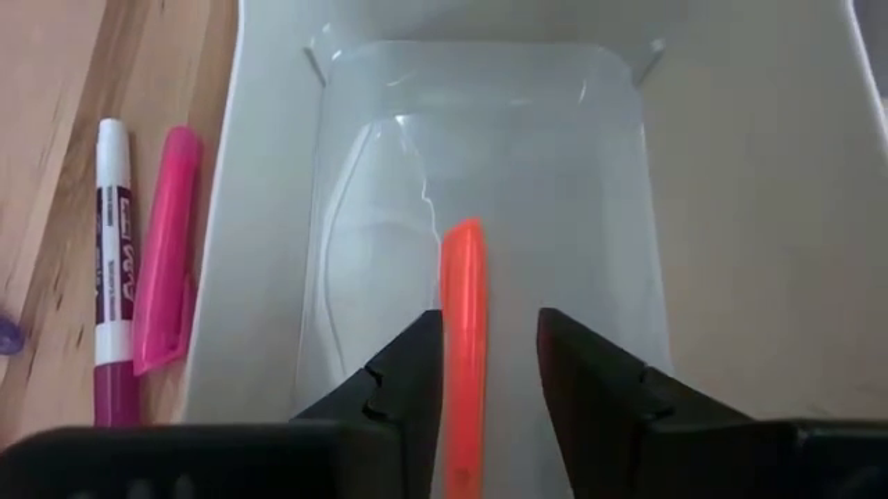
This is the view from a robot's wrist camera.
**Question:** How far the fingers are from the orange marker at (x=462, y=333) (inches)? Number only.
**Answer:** 0.8

